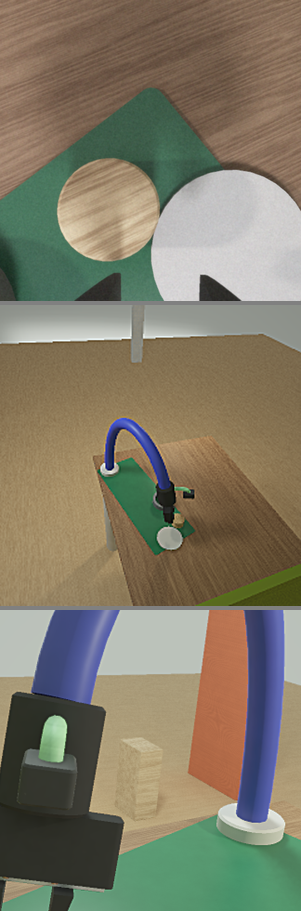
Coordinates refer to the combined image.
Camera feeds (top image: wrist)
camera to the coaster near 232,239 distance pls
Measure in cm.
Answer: Approx. 18.5 centimeters
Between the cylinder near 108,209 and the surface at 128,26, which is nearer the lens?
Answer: The cylinder near 108,209
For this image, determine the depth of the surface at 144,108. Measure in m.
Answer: Approx. 0.193 meters
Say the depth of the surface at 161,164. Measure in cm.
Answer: Approx. 19.0 centimeters
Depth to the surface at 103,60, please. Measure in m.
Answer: Approx. 0.196 meters
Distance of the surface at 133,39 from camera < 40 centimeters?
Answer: Yes
